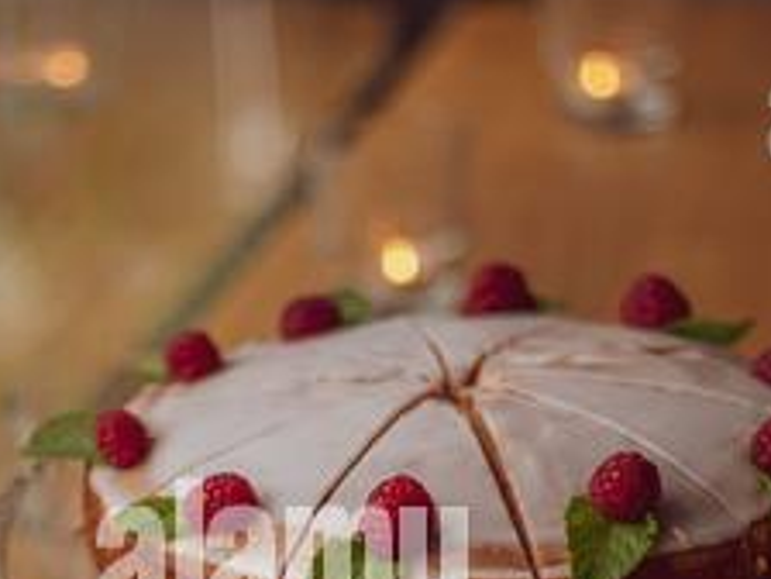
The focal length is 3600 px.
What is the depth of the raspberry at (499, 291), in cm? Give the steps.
Edges: (461, 304), (538, 303)
Real size ~ 2.9 cm
Apparent size = sqrt((538 - 461)**2 + (304 - 303)**2) = 77 px
Distance from the camera = focal length * real size / apparent size = 3600 * 2.9 / 77 = 135.6 cm
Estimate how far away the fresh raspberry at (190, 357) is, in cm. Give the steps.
Edges: (164, 357), (223, 357)
Real size ~ 2.1 cm
Apparent size = 223 - 164 = 59 px
Distance from the camera = focal length * real size / apparent size = 3600 * 2.1 / 59 = 128.1 cm
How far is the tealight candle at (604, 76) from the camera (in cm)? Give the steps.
Edges: (601, 50), (601, 103)
Real size ~ 2.9 cm
Apparent size = 103 - 50 = 53 px
Distance from the camera = focal length * real size / apparent size = 3600 * 2.9 / 53 = 197.0 cm
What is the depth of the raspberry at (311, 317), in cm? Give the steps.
Edges: (278, 323), (341, 309)
Real size ~ 2.4 cm
Apparent size = sqrt((341 - 278)**2 + (323 - 309)**2) = 65 px
Distance from the camera = focal length * real size / apparent size = 3600 * 2.4 / 65 = 132.9 cm
